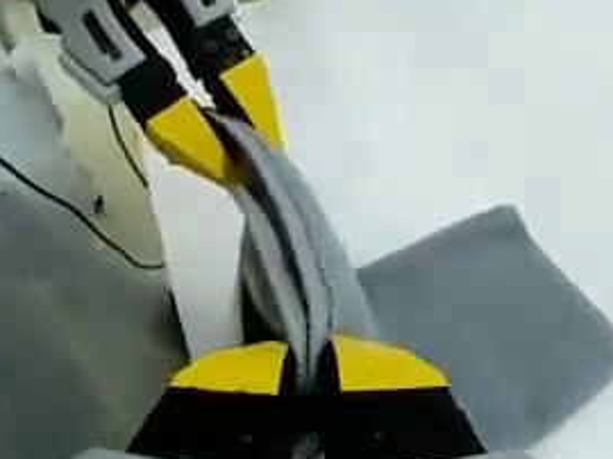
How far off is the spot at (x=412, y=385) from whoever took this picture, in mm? 93 millimetres
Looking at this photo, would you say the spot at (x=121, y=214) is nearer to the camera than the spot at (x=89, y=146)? Yes
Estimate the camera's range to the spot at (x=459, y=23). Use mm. 609 millimetres
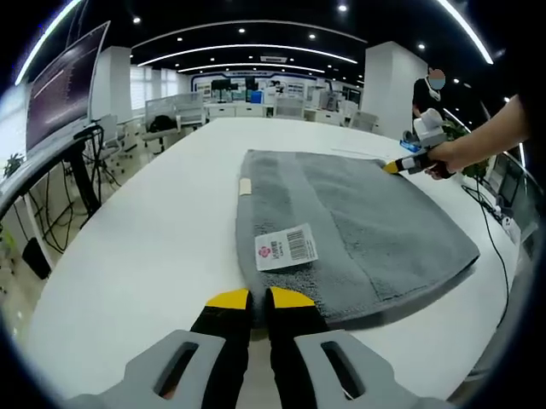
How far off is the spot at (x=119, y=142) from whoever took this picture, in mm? 1971 millimetres
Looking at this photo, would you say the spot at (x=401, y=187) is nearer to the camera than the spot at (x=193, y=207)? No
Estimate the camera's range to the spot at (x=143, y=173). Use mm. 290 millimetres
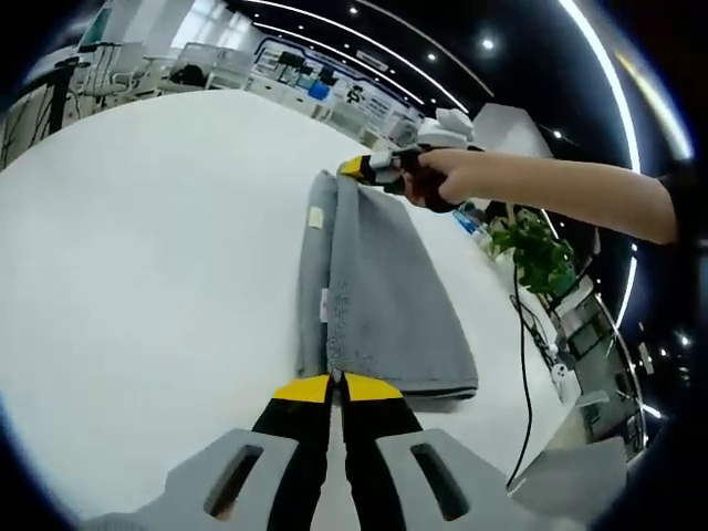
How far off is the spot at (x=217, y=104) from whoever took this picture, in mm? 415 millimetres
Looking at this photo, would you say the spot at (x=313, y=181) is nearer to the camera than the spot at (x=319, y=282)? No
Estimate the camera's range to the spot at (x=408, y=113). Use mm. 5181 millimetres
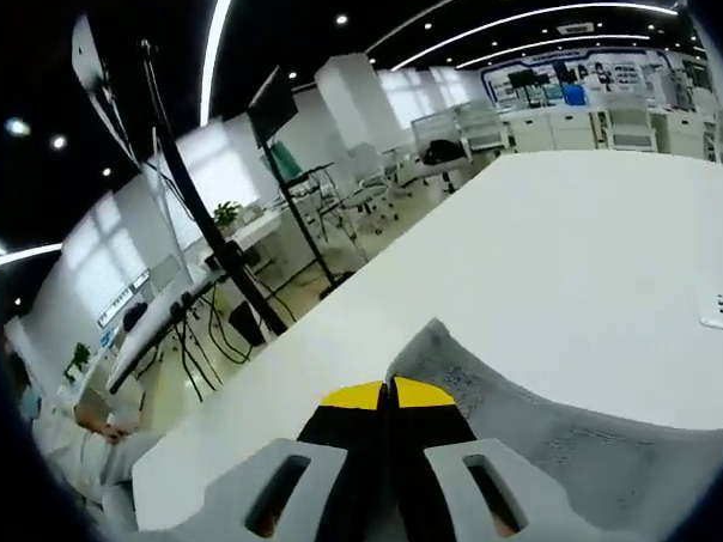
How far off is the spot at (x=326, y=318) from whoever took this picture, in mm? 331 millimetres
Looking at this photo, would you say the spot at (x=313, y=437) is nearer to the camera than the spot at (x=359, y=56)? Yes
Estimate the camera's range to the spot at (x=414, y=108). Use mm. 4468 millimetres
